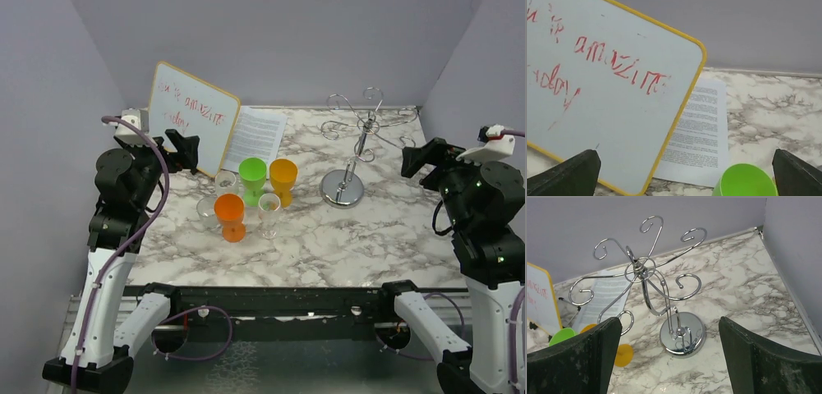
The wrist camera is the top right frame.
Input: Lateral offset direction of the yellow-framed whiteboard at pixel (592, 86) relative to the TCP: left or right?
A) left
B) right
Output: A) left
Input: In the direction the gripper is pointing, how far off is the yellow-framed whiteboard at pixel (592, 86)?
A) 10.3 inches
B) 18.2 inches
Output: A) 10.3 inches
